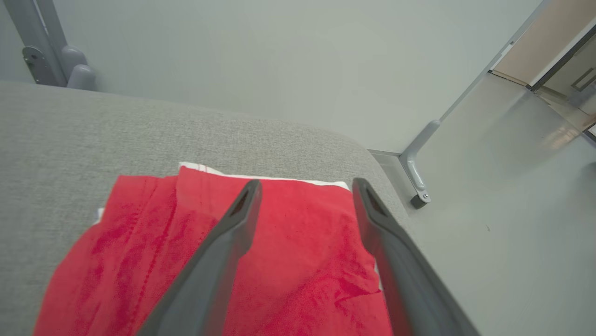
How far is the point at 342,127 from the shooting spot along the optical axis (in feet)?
2.361

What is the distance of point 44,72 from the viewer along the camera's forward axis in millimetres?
437

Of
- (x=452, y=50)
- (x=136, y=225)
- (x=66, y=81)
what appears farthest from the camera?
(x=452, y=50)

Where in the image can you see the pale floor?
(489, 224)

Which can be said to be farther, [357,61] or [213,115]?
[357,61]

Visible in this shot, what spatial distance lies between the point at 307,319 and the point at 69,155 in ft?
0.672

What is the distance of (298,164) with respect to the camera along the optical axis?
0.249 metres

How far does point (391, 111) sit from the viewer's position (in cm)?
71.2

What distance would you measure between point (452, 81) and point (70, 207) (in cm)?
83.1

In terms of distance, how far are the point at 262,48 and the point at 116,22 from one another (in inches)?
10.89

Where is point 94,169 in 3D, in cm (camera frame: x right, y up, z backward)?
(-15.0, -0.1, -16.6)

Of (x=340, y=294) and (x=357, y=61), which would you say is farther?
(x=357, y=61)

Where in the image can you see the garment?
(302, 252)

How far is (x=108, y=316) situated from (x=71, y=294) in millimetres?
18

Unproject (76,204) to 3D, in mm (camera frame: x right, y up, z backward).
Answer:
(-145, -24, -145)

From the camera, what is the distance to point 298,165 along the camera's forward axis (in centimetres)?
24.7

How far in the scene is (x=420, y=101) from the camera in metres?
0.695

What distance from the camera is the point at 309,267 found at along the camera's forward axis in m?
0.141

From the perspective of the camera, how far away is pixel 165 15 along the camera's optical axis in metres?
0.420
